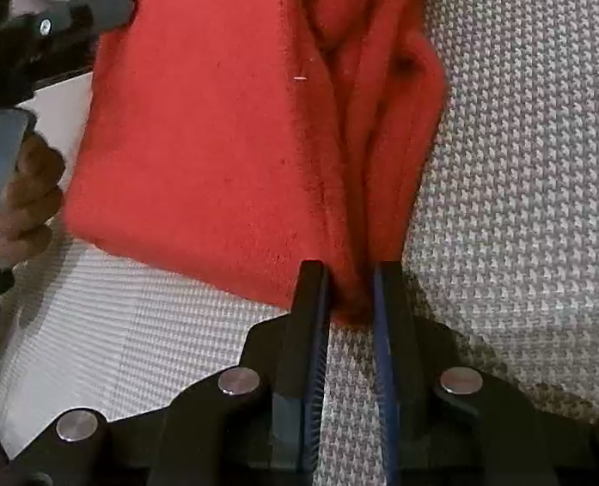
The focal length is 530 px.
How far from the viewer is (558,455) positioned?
68mm

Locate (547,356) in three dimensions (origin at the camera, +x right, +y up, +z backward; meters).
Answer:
(0.048, -0.024, -0.096)

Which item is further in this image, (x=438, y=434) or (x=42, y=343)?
(x=42, y=343)

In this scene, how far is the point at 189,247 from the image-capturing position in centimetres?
17.0

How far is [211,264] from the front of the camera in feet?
0.536

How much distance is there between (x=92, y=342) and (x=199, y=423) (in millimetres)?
178

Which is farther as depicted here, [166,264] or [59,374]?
[59,374]

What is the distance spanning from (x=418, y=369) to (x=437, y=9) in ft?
0.365

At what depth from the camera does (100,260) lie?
25.4 cm

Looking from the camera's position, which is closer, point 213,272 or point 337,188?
point 337,188

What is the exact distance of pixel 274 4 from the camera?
0.430 ft

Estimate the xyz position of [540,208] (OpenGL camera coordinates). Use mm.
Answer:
(51, 6, -106)

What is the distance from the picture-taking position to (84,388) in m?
0.225

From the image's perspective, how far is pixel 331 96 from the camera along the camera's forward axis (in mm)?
130

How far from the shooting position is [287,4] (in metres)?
0.128

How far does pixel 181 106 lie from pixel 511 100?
106mm

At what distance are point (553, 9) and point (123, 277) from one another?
0.199 metres

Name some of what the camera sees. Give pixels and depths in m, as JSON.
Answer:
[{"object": "garment", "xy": [273, 8], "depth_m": 0.132}]
